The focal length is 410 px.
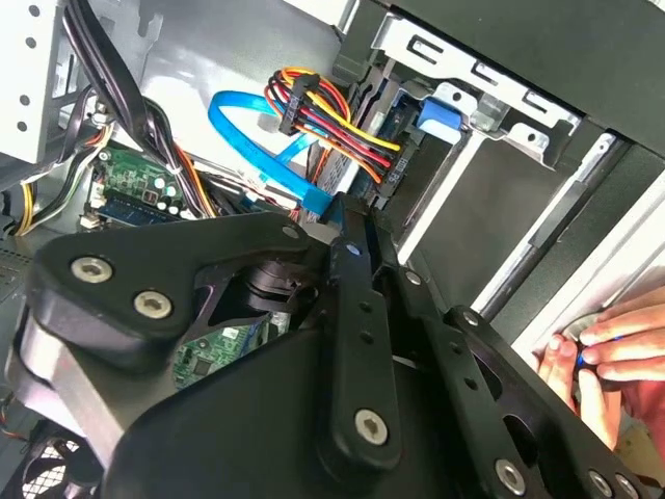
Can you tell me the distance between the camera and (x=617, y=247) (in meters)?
0.380

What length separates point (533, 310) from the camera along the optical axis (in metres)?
0.185

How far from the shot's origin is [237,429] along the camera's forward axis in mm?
60

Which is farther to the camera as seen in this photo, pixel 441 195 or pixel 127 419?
pixel 441 195

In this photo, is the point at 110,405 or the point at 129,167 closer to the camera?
the point at 110,405

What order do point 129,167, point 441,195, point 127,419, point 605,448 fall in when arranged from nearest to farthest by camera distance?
point 127,419 → point 605,448 → point 441,195 → point 129,167

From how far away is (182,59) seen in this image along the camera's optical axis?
28.8 centimetres

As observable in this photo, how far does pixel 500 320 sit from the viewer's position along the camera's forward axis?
0.187m

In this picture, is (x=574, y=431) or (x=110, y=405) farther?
(x=574, y=431)

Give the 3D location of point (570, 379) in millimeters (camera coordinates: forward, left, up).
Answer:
(404, -238, -131)

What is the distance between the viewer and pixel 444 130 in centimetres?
15.6

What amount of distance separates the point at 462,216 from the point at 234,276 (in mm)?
204

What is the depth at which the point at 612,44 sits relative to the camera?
0.440ft

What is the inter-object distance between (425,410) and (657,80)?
0.466 feet

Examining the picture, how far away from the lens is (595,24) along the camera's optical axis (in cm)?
13.1

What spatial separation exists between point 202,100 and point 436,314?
26.0 cm

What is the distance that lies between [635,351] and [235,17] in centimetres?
42.7

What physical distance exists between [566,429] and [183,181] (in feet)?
0.766

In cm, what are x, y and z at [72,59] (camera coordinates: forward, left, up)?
(27.2, 17.2, 12.5)

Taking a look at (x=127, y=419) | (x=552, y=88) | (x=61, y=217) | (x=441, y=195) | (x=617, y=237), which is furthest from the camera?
(x=617, y=237)

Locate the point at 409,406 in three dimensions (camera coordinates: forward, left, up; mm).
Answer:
(79, -15, -31)

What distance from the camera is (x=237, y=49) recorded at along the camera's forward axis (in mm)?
286

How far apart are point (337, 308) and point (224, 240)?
0.097 ft
